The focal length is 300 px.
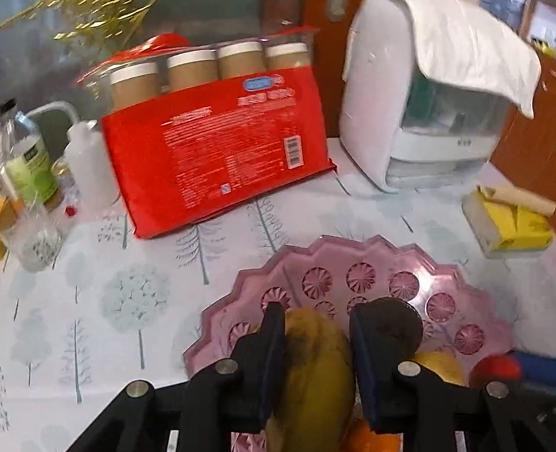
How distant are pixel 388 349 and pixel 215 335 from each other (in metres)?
0.155

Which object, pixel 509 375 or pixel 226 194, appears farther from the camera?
pixel 226 194

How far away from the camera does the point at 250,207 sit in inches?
15.51

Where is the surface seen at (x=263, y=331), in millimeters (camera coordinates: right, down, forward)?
(-6, 37, 101)

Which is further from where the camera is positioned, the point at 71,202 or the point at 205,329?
the point at 71,202

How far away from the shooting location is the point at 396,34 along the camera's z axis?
26.3cm

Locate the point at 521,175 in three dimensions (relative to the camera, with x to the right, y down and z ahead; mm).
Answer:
(1576, -356, 1440)

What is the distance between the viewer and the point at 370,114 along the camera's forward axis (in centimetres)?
36.9

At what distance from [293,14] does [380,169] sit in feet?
0.955

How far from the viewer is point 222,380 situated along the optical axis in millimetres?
74

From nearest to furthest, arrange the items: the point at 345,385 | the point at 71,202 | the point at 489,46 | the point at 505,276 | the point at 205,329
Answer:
the point at 345,385 < the point at 205,329 < the point at 489,46 < the point at 505,276 < the point at 71,202

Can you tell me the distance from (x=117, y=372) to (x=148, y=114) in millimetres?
258

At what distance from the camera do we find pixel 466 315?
226 millimetres

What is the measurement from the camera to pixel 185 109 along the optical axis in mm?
290

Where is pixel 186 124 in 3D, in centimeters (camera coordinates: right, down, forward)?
(-10.0, -10.9, 29.7)

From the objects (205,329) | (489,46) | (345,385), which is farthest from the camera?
(489,46)

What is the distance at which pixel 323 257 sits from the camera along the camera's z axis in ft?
0.867

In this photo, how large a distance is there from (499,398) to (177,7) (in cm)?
52.3

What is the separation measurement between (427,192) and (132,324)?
0.454 meters

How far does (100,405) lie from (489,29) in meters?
0.633

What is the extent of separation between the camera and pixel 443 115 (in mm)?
335

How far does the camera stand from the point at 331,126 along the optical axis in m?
0.521

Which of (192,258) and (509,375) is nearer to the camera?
(509,375)
